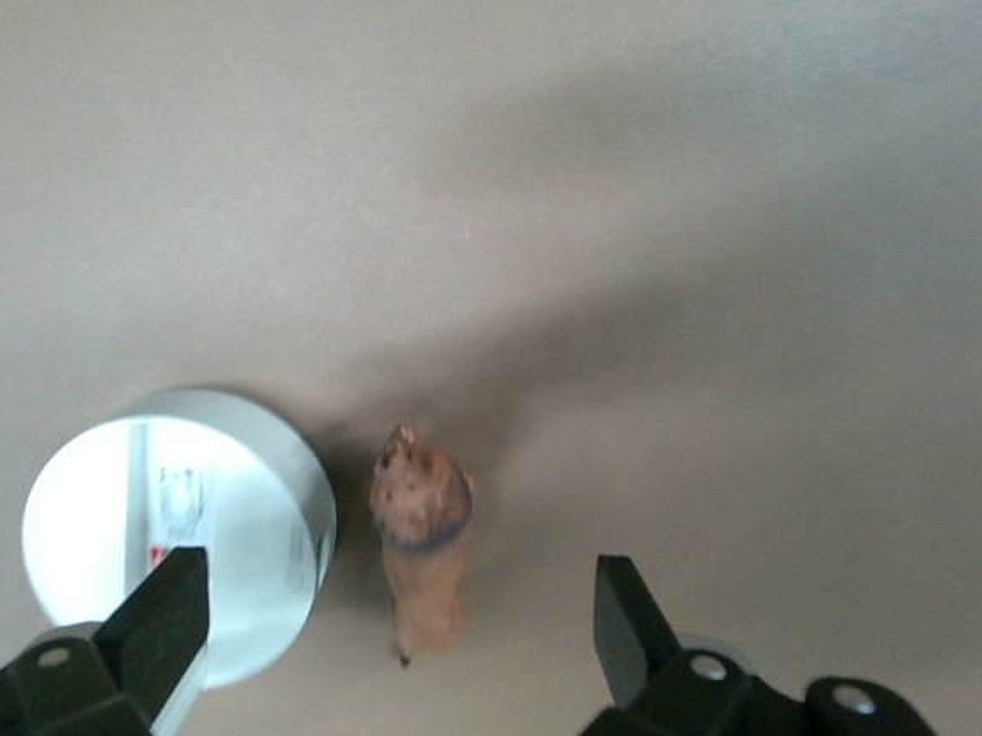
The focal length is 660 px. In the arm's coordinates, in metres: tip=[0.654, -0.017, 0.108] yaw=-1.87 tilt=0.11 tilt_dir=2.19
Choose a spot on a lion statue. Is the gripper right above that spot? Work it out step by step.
Lion statue: at (425, 548)
Spot straight below the gripper: (417, 526)
Offset right in the picture ≈ 0.002 m
Offset up in the picture ≈ -0.009 m
Picture right, in the arm's axes = (cos(yaw), sin(yaw)) = (cos(-1.87), sin(-1.87)) = (-0.295, -0.956)
Picture up, in the arm's axes = (-sin(yaw), cos(yaw)) = (0.956, -0.295)
Move = offset right * picture right + offset up * picture up = 0.002 * (-0.295, -0.956) + (-0.009) * (0.956, -0.295) = (-0.009, 0.001) m
Goal = tip + move = (0.654, -0.017) + (-0.009, 0.001) = (0.645, -0.016) m
Length of the move = sqrt((-0.009)^2 + 0.001^2) = 0.009 m
Lined up (within 0.02 m)? 0.009 < 0.02, so yes
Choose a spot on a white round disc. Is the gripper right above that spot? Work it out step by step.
White round disc: at (248, 539)
Spot straight below the gripper: (417, 526)
Offset right in the picture ≈ -0.070 m
Offset up in the picture ≈ -0.026 m
Picture right, in the arm's axes = (cos(yaw), sin(yaw)) = (cos(-1.87), sin(-1.87)) = (-0.295, -0.956)
Picture up, in the arm's axes = (-sin(yaw), cos(yaw)) = (0.956, -0.295)
Move = offset right * picture right + offset up * picture up = -0.070 * (-0.295, -0.956) + (-0.026) * (0.956, -0.295) = (-0.004, 0.075) m
Goal = tip + move = (0.654, -0.017) + (-0.004, 0.075) = (0.650, 0.058) m
Length of the move = sqrt((-0.004)^2 + 0.075^2) = 0.075 m
Lined up (within 0.02 m)? 0.075 >= 0.02, so no
